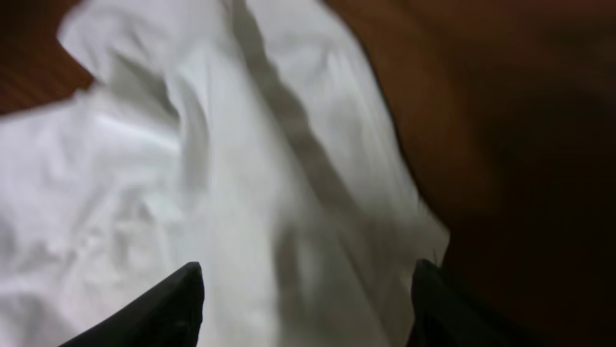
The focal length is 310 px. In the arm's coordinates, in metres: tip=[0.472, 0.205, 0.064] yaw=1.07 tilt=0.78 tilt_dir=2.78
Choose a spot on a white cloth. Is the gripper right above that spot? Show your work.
White cloth: pixel (218, 162)
Where the gripper would land: (324, 285)
Gap right in the picture: about -0.064 m
Gap up in the picture: about 0.071 m
Picture right, in the arm's axes = (cos(yaw), sin(yaw)) = (cos(1.07), sin(1.07)) = (0.480, 0.877)
Picture up, in the arm's axes = (-sin(yaw), cos(yaw)) = (-0.877, 0.480)
Move = gap right * picture right + gap up * picture up = -0.064 * (0.480, 0.877) + 0.071 * (-0.877, 0.480) = (-0.093, -0.022) m
Goal = tip + move = (0.472, 0.205) + (-0.093, -0.022) = (0.379, 0.183) m
Length of the move = sqrt((-0.093)^2 + (-0.022)^2) = 0.096 m
Lined up (within 0.02 m)? 0.096 >= 0.02, so no
